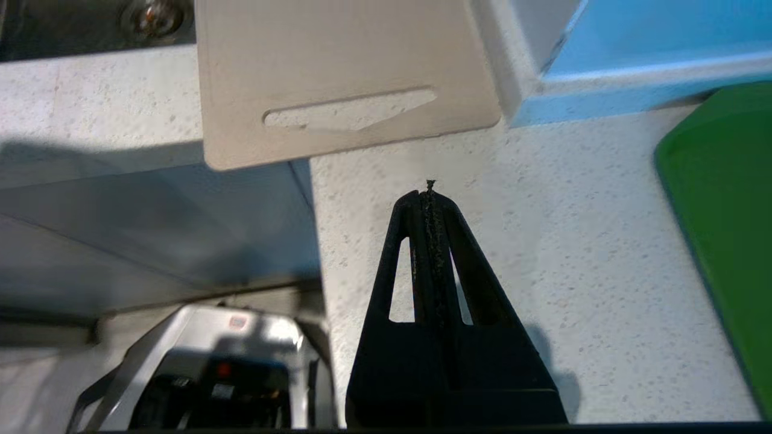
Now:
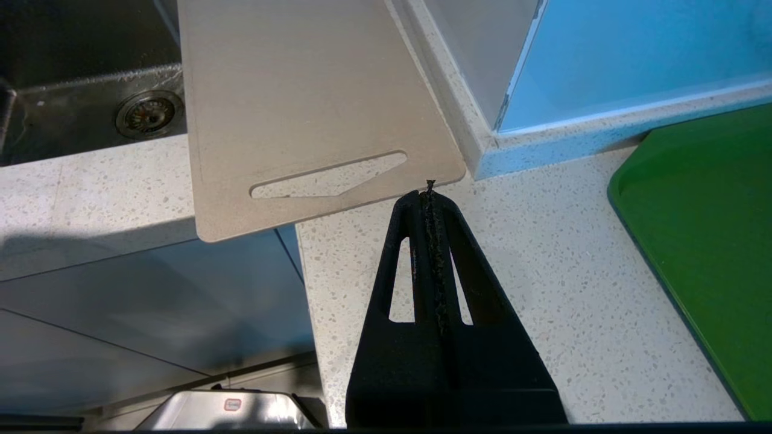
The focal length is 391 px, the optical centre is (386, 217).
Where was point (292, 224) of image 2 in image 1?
[306, 158]
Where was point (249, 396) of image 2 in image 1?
[254, 316]
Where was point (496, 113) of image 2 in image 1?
[547, 53]
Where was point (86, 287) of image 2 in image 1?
[91, 201]
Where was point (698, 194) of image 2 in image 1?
[754, 167]
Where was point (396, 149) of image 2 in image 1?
[427, 84]
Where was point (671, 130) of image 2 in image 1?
[741, 91]
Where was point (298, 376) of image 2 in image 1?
[301, 299]
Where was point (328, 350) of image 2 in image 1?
[336, 294]
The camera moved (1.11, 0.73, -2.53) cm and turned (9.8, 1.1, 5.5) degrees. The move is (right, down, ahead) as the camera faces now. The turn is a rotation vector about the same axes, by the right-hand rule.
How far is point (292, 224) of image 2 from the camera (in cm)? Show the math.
Match in image 1: (306, 158)
Lens distortion: small
Without the rotation = (306, 158) rotated by (-9.8, -1.1, -5.5) degrees = (297, 233)
Shift in y = 233 - 224 = 9 px, too small to triangulate
Depth by eye ≈ 36.4 cm
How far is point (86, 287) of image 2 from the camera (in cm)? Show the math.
Match in image 1: (91, 201)
Lens distortion: small
Without the rotation = (91, 201) rotated by (-9.8, -1.1, -5.5) degrees = (78, 298)
Shift in y = 298 - 287 = 11 px
Pixels from centre = 298 - 217 = 81 px
Depth = (focal length · move down - pixels from centre · move ahead) / shift = (391 · 0.73 - 81 · (-2.53)) / 11 = (285.43 - (-204.93)) / 11 = 490.36 / 11 = 44.6 cm
